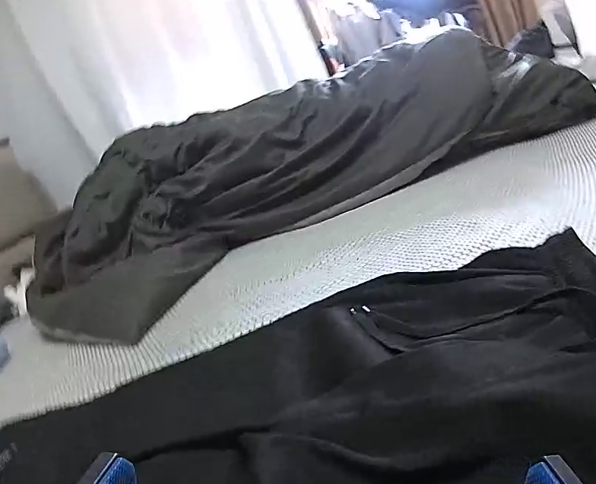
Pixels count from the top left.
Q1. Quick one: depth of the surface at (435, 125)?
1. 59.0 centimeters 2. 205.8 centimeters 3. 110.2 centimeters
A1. 3. 110.2 centimeters

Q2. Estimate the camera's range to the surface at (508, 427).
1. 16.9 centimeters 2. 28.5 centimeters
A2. 1. 16.9 centimeters

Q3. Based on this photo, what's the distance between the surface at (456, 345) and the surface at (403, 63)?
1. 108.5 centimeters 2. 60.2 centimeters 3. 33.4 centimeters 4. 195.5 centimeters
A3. 1. 108.5 centimeters

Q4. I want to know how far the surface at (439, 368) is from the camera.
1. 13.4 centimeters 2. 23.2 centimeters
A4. 2. 23.2 centimeters

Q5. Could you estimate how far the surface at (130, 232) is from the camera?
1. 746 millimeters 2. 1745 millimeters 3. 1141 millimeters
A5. 3. 1141 millimeters

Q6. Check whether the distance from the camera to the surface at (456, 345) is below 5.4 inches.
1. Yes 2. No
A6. 2. No

